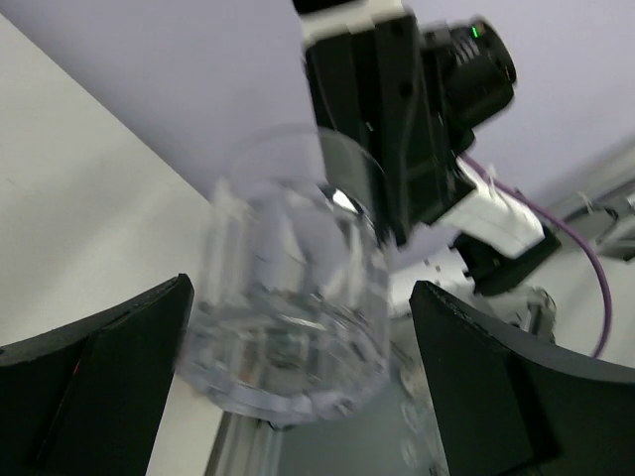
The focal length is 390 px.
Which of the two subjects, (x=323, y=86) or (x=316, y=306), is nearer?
(x=316, y=306)

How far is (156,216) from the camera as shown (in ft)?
2.02

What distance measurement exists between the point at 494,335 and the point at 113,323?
0.305ft

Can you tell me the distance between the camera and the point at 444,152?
0.21 metres

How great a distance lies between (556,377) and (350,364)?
0.06 meters

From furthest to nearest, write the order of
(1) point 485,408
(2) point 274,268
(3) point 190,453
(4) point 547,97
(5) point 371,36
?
1. (4) point 547,97
2. (3) point 190,453
3. (5) point 371,36
4. (2) point 274,268
5. (1) point 485,408

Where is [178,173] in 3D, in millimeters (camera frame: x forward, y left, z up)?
(785, 279, 137)

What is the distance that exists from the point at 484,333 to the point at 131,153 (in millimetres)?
690

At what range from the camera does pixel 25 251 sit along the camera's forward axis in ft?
1.39

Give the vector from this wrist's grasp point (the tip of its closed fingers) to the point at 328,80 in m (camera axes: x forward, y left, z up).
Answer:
(0.040, -0.012, 0.096)

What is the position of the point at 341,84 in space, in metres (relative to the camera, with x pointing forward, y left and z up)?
(0.188, -0.013, 0.076)

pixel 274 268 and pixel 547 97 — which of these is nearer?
pixel 274 268

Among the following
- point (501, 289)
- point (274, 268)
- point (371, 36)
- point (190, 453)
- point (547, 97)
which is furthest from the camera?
point (547, 97)

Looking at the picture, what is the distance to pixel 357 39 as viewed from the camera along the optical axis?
193 mm

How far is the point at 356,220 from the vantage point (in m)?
0.13

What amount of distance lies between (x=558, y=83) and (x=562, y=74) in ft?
0.05

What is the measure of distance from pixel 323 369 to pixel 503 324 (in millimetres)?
49

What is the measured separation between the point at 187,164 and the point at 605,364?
0.79 meters

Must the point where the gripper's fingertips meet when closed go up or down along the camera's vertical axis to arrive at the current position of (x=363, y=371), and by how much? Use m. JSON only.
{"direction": "down", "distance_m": 0.021}

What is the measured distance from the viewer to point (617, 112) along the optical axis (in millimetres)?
681

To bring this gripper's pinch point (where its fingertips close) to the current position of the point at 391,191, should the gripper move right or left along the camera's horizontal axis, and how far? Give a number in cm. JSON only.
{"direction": "right", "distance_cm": 3.6}

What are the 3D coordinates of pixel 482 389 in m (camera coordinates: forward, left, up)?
(0.087, -0.038, -0.034)

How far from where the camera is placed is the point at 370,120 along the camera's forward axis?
0.18 metres

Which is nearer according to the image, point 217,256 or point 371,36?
point 217,256

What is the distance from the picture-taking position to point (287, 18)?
63.0 centimetres

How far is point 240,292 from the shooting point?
4.05 inches

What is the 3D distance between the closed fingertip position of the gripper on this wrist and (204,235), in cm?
56.8
